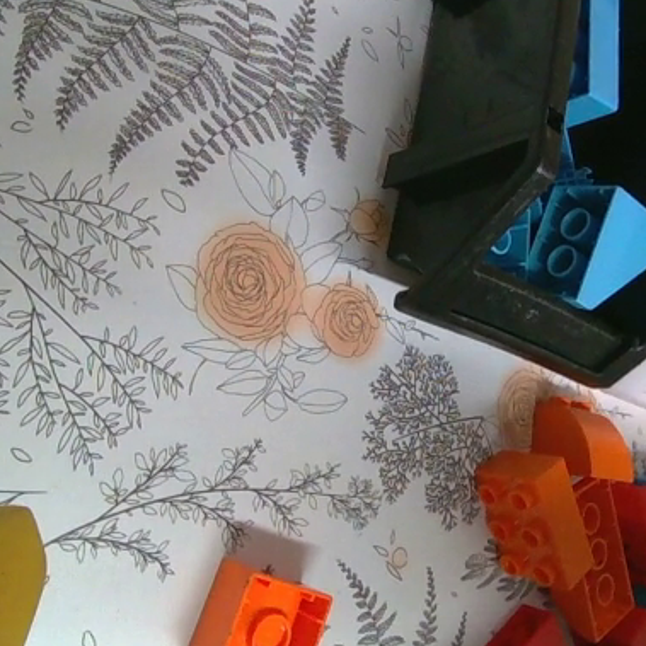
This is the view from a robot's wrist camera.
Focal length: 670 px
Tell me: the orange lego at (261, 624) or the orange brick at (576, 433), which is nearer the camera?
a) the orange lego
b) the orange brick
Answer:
a) the orange lego
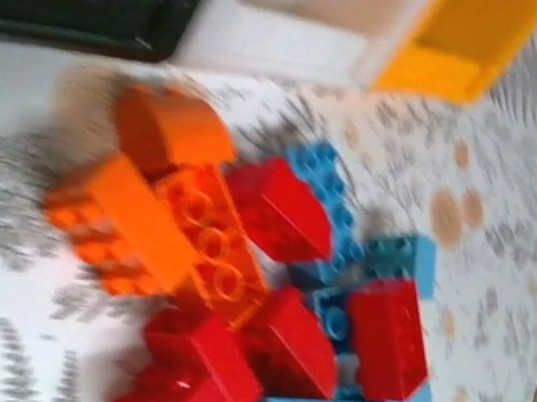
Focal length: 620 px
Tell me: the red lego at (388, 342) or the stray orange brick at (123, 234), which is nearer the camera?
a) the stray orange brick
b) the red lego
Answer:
a) the stray orange brick
